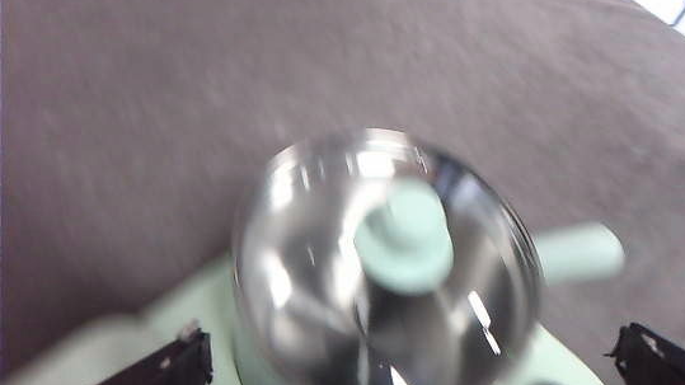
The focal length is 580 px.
Q1. Should the end effector go left or right so it's aligned with the lid?
A1. left

Q2. What distance separates the lid from the camera?
A2. approximately 10.5 inches

